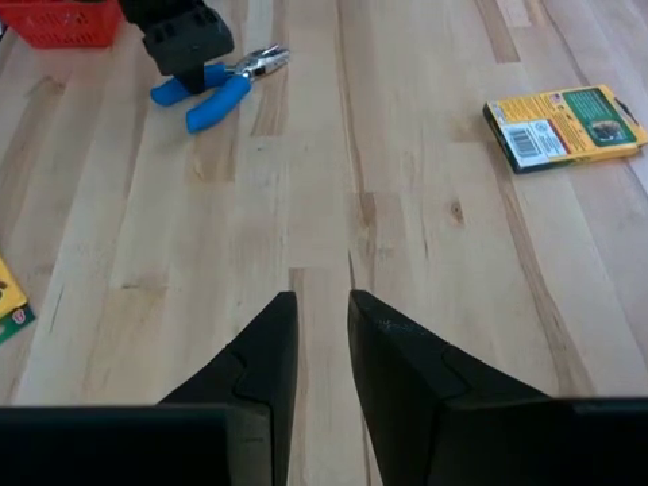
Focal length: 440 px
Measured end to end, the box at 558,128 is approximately 11 cm.
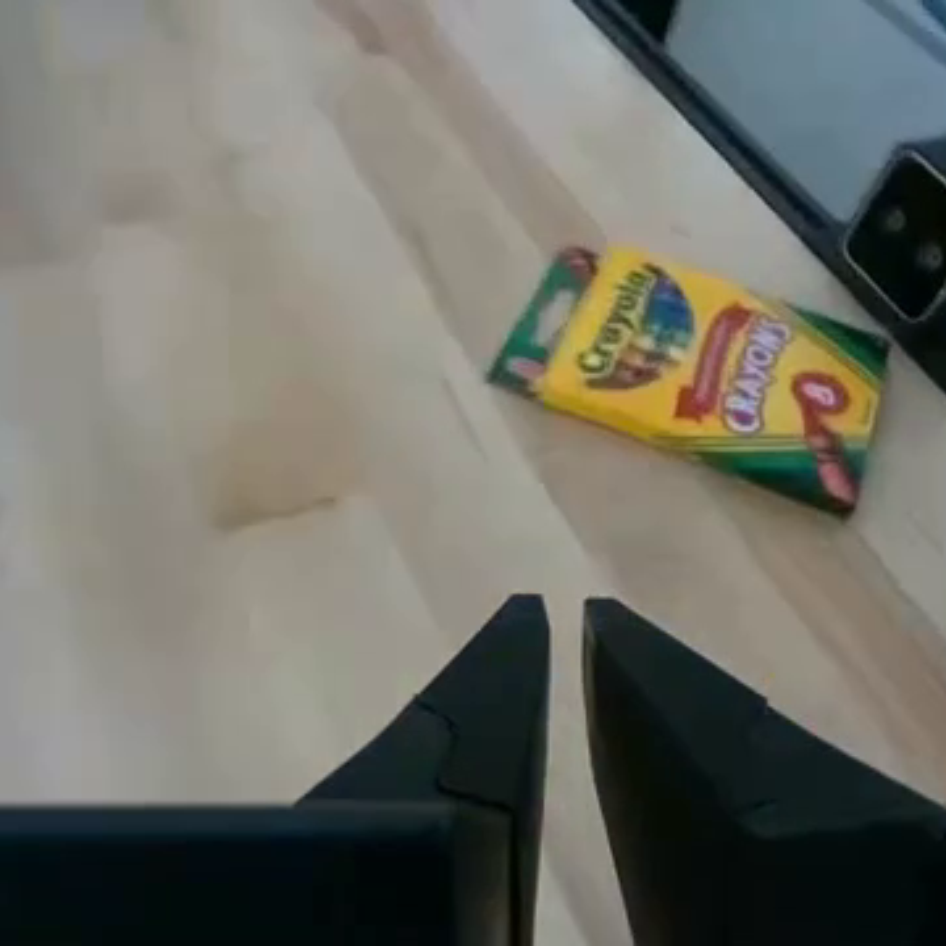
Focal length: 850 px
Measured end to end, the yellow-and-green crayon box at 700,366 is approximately 11 cm.
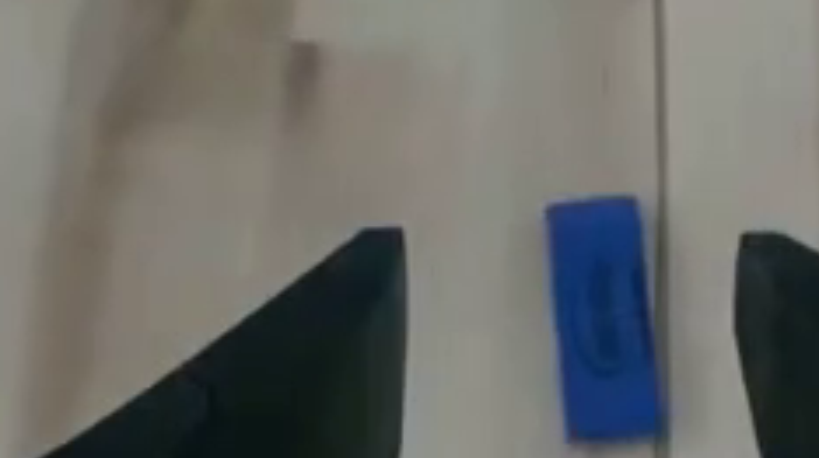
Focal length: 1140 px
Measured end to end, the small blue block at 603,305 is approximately 5 cm.
